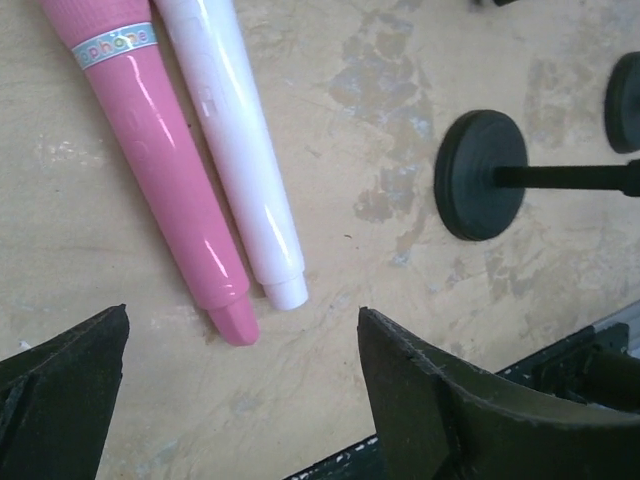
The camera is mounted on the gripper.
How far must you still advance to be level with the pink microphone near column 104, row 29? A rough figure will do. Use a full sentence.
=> Only counting the approach direction, the pink microphone near column 104, row 29 is forward of the fingertip plane by 10cm.
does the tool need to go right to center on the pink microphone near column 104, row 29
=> no
